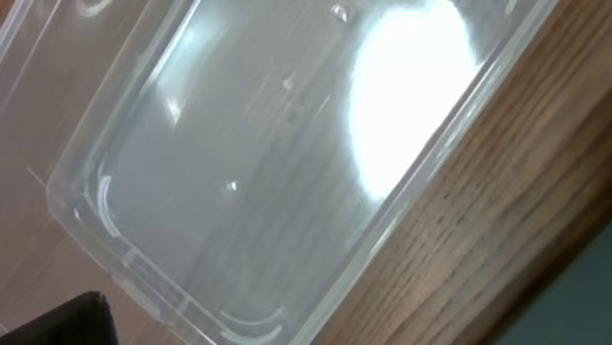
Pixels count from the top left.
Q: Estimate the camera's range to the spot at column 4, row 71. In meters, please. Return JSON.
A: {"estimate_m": 0.385}
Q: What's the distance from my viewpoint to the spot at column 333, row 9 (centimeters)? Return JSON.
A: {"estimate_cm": 29.6}
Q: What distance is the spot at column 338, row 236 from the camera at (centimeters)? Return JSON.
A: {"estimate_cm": 31.5}
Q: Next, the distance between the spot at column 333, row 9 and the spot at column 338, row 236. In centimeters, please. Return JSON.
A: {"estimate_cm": 12.8}
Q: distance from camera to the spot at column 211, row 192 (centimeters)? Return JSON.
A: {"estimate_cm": 34.0}
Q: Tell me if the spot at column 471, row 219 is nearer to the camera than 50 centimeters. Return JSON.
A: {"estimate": true}
